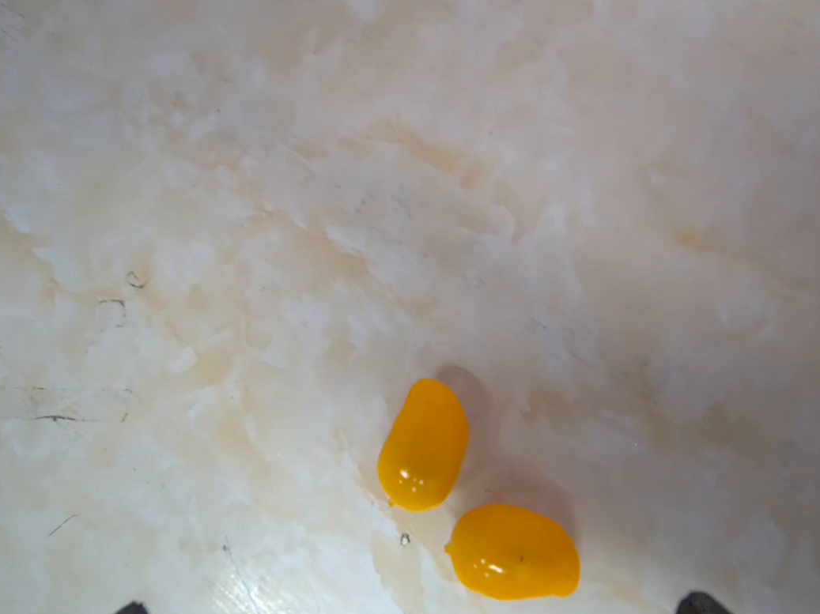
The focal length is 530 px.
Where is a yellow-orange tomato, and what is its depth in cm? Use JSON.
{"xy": [512, 549], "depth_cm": 15.8}
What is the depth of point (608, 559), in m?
0.17
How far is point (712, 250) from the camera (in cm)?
18.3
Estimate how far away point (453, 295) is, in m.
0.20
